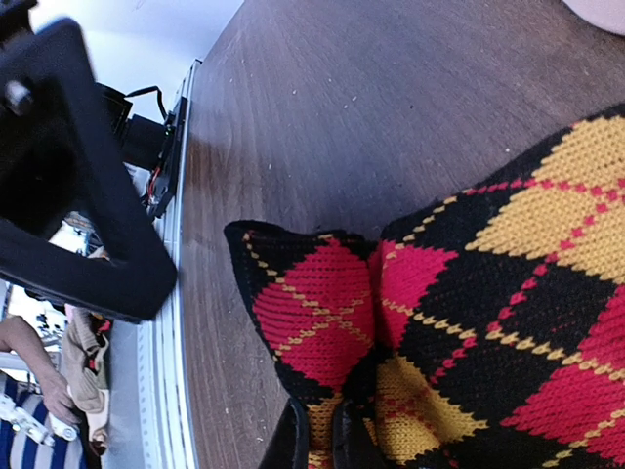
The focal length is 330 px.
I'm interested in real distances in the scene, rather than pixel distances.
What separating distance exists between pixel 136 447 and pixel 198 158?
31.5 centimetres

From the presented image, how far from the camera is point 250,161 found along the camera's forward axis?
0.203 m

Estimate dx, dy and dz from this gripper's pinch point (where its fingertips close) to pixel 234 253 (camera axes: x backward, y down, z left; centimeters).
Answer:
(-0.3, -4.8, 2.6)

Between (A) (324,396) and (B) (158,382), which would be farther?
(B) (158,382)

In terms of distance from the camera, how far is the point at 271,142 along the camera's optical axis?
189mm

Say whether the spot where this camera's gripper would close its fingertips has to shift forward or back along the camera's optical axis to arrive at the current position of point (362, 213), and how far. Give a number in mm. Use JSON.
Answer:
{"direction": "forward", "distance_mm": 27}

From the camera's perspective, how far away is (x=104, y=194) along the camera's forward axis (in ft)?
0.210

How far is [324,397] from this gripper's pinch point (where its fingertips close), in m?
0.019

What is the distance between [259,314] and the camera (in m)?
0.087

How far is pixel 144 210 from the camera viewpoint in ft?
0.232

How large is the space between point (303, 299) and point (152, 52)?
58.6cm

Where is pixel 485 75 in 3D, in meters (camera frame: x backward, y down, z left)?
(-0.091, -0.052, -0.055)

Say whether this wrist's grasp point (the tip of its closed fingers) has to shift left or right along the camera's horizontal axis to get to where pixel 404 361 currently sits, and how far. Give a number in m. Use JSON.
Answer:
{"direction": "right", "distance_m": 0.021}

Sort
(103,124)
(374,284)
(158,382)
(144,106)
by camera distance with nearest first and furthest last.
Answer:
(103,124) < (374,284) < (158,382) < (144,106)

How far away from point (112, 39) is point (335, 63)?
510 mm

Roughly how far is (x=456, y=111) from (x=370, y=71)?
55 mm

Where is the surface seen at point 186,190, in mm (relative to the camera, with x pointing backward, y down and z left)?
(-299, -41, 125)

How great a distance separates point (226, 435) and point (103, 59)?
0.613 m

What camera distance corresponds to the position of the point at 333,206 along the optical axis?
0.133m

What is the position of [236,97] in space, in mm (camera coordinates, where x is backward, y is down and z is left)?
(-261, -115, 69)

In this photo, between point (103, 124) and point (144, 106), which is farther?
point (144, 106)

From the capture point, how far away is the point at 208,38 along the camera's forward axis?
48.3cm

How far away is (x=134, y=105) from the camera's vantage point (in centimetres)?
51.2

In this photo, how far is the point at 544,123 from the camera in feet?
0.242

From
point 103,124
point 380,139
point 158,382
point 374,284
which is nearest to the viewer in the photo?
point 103,124

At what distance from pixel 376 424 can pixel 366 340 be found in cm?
2.8
